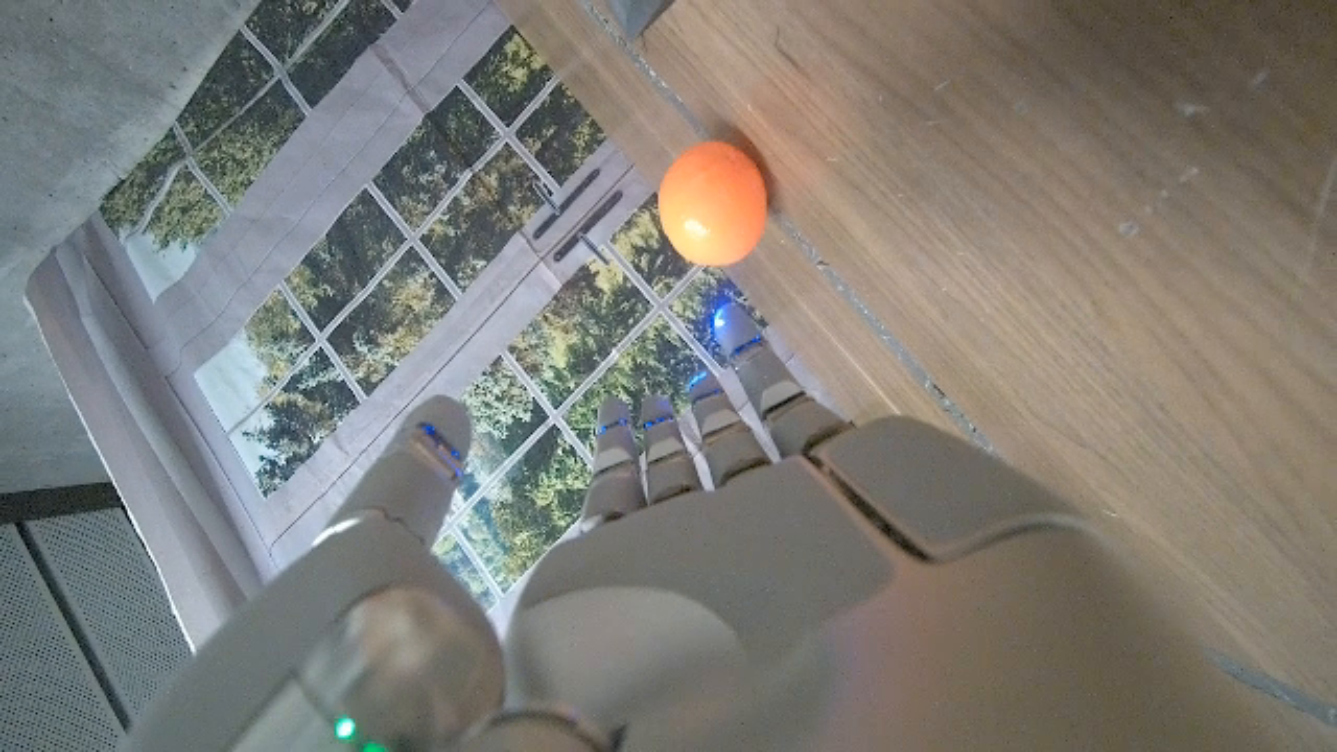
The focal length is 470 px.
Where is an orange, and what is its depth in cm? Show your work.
Location: (711, 201)
Opposite edges: (659, 203), (767, 203)
Size in pixels = 767 - 659 = 108 px
Physical size ~ 7.1 cm
Depth = focal length * physical size / size in pixels = 470 * 7.1 / 108 = 30.9 cm
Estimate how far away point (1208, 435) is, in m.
0.162
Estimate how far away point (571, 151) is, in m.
0.653
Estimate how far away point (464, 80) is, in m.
0.688
